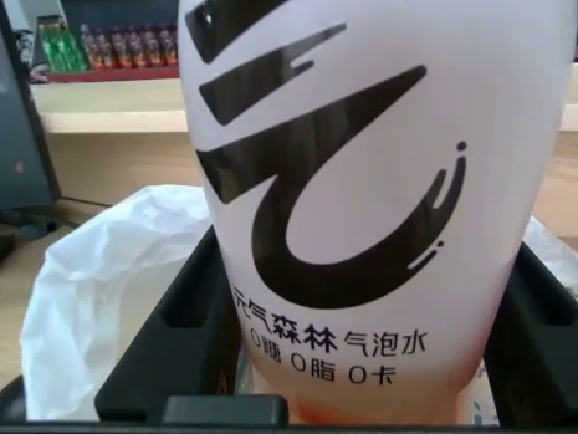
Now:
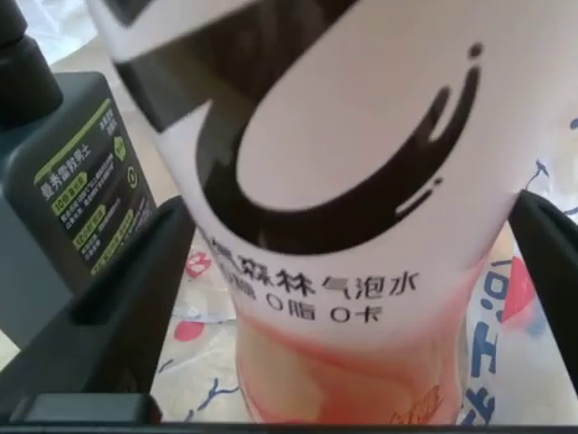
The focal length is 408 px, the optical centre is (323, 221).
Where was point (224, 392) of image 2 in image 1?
out of view
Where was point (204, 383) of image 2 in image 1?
out of view
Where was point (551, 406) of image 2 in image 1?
out of view
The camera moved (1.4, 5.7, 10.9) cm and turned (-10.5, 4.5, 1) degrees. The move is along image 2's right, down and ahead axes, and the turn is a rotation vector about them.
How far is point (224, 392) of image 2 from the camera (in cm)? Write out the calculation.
Same point in image 1: out of view, so can't triangulate
Depth ≈ 16.8 cm
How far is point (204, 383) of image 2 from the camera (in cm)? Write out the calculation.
Same point in image 1: out of view, so can't triangulate
Depth ≈ 17.1 cm
